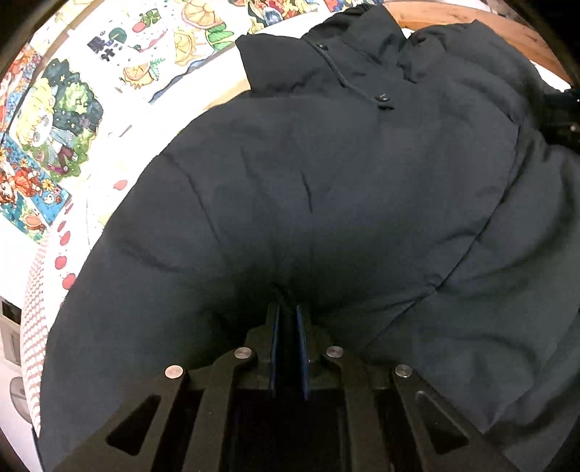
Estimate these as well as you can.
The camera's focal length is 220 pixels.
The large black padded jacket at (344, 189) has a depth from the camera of 0.121 metres.
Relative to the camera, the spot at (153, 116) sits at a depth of 0.383 metres.
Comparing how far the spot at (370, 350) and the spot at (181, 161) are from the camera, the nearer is the spot at (370, 350).
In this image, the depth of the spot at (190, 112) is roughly 0.421 metres.
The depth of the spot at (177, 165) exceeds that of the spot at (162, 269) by 0.036 metres.
